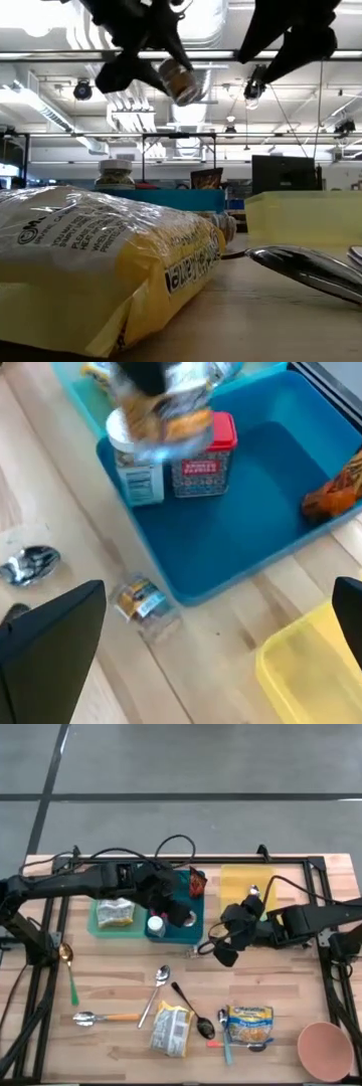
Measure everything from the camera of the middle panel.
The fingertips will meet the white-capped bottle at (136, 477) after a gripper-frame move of 0.068 m left, 0.003 m up and 0.215 m forward.
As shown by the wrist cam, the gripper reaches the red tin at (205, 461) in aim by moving up.
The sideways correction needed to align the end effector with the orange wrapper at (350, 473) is 0.137 m right.
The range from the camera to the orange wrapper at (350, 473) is 0.314 m.
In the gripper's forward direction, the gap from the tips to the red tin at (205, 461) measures 0.233 m.
